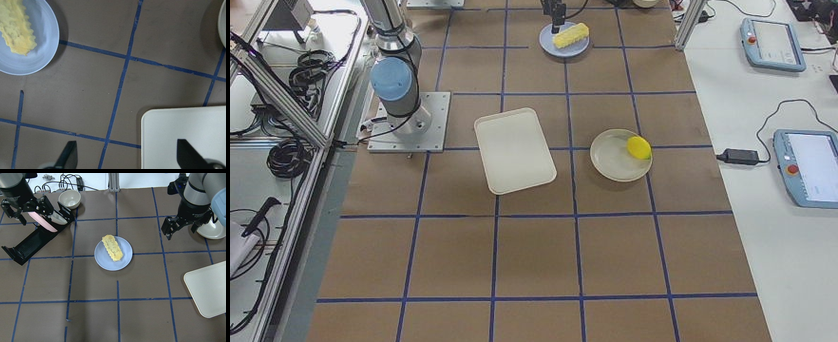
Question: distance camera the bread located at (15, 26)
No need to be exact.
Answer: ~347 mm

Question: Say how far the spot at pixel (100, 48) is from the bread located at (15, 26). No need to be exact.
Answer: ~188 mm

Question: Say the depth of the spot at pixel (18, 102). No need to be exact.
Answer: ~431 mm

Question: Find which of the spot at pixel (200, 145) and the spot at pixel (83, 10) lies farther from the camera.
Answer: the spot at pixel (200, 145)

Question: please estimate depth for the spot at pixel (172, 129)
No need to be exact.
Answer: ~454 mm

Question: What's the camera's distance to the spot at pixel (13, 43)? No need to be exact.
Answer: ~360 mm

